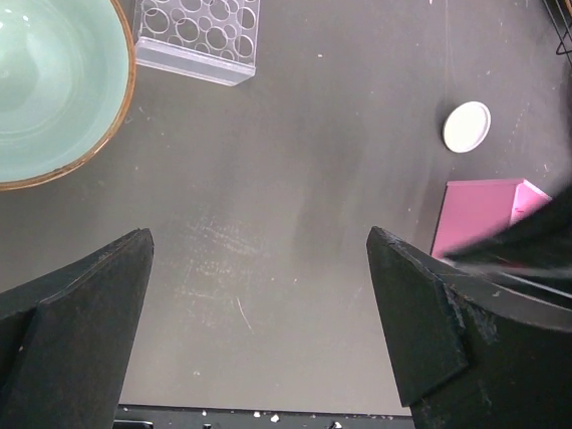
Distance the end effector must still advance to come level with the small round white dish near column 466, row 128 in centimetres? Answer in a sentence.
The forward offset of the small round white dish near column 466, row 128 from the gripper's fingertips along the gripper's axis is 22.5 cm.
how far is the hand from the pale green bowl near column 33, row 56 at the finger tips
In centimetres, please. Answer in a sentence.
Distance from the claw tips to the pale green bowl near column 33, row 56 is estimated at 16.0 cm.
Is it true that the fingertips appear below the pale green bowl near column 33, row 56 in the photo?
Yes.
